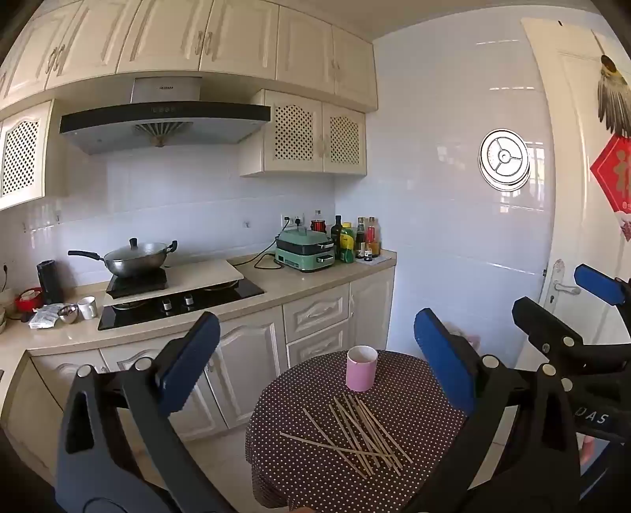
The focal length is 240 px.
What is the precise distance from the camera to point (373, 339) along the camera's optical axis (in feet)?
4.91

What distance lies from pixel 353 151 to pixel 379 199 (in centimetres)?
35.3

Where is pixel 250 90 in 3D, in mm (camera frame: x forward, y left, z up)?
(1009, 327, 770)

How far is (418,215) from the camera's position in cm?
130.7

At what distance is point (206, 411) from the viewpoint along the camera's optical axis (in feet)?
2.74

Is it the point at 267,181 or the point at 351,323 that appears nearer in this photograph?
the point at 351,323

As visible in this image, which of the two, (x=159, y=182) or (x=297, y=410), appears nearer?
(x=297, y=410)

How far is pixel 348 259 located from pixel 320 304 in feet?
1.26

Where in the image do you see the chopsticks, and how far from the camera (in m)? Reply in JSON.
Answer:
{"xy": [355, 434], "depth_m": 0.417}

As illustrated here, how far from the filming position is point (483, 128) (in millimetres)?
886

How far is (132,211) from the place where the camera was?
1.00 m

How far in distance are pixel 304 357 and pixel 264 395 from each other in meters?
0.62

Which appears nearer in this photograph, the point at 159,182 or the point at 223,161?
the point at 159,182

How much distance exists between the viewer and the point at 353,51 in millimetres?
1158

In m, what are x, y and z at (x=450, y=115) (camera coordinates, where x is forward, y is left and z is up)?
(1.013, -0.713, 0.691)

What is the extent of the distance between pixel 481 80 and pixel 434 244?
0.96 meters

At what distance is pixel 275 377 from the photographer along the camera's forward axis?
1.04 meters

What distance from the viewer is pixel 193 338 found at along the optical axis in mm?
91
